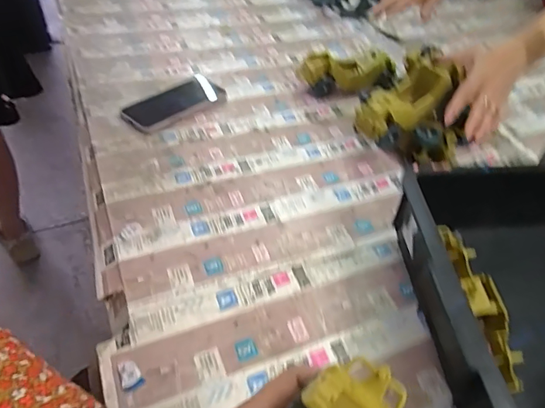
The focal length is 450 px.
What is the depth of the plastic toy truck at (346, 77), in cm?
76.6
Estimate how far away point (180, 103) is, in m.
0.70
